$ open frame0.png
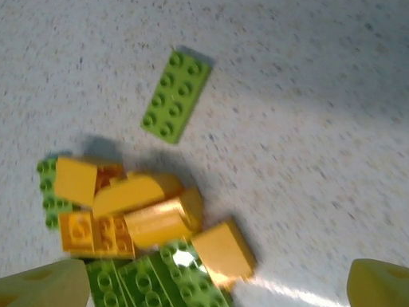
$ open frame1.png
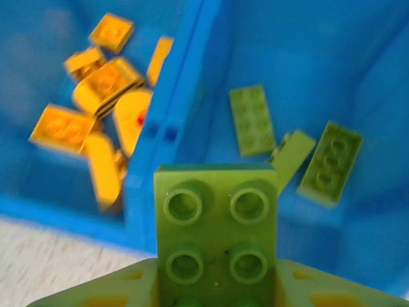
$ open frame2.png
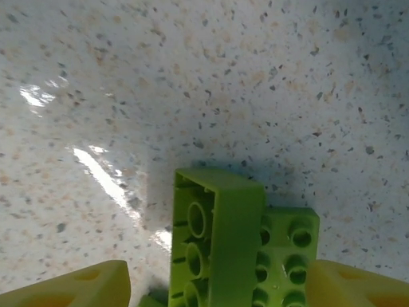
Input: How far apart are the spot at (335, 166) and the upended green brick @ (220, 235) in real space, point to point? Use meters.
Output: 0.060 m.
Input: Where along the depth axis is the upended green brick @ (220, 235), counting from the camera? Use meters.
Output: 0.101 m.
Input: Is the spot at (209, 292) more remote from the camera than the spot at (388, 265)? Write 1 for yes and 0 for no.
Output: 0
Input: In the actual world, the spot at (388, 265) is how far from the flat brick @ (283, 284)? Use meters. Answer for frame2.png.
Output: 0.049 m.
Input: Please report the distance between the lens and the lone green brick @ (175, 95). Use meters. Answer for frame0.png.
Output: 0.229 m.
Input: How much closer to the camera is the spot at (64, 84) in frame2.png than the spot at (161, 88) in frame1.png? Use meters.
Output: 0.050 m.
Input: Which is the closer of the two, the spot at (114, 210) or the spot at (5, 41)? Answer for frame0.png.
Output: The spot at (114, 210).
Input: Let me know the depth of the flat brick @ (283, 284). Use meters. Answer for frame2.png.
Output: 0.126 m.
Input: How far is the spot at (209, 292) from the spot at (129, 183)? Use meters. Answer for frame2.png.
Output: 0.057 m.
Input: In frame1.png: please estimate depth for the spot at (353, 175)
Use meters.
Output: 0.252 m.
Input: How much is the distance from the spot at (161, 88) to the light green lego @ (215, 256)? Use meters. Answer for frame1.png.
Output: 0.123 m.
